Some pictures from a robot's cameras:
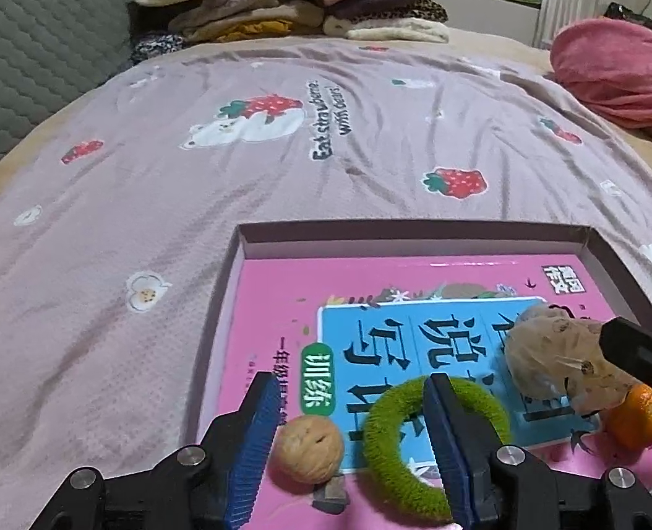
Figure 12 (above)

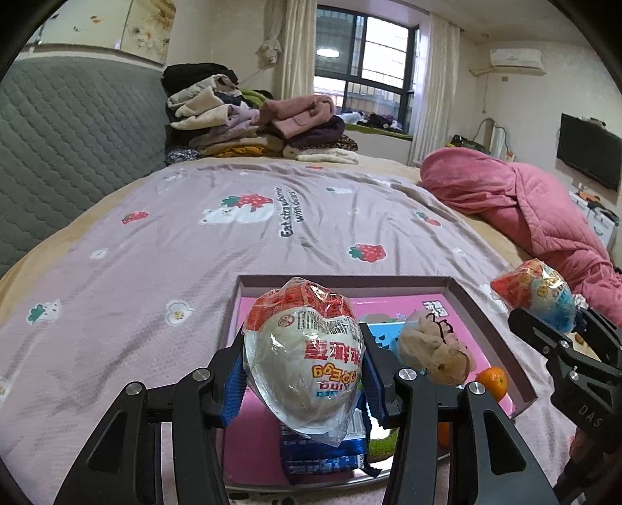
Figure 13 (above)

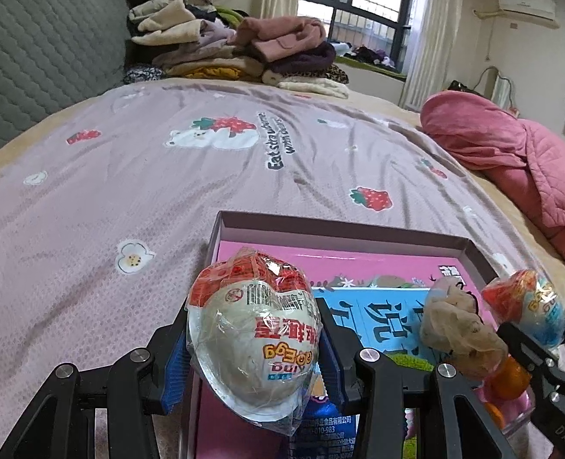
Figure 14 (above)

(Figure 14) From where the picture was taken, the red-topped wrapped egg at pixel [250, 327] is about 77 millimetres away.
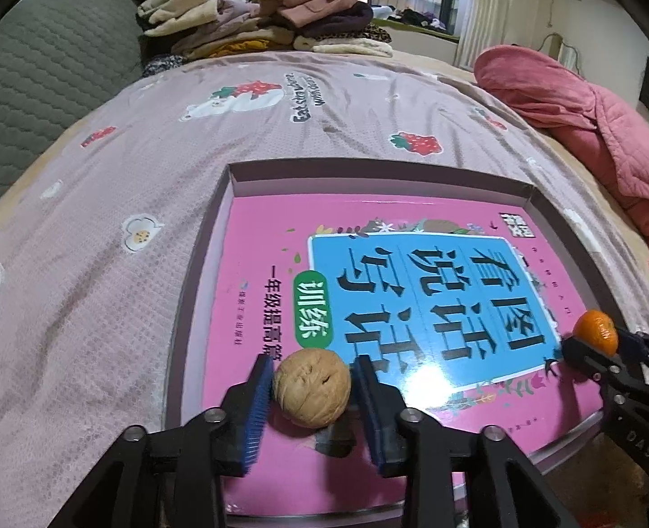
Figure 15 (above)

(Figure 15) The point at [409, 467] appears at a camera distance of 57 millimetres.
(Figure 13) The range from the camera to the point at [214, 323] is 243 millimetres.
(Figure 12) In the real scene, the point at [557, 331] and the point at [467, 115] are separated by 431 millimetres, point to point.
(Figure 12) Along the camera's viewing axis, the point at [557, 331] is 160 millimetres out.
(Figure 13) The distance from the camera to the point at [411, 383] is 70 millimetres.
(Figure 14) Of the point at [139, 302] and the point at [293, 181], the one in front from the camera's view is the point at [139, 302].
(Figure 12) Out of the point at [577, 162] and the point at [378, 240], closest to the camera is the point at [378, 240].
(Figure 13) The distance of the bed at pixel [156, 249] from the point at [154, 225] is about 97 millimetres.
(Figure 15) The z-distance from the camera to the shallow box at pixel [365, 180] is 219 millimetres.
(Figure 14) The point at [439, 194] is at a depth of 427 millimetres.
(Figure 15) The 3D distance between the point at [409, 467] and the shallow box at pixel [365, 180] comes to 203 millimetres.
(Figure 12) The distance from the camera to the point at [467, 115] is 499 millimetres.
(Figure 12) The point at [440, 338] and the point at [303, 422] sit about 109 millimetres from each other.
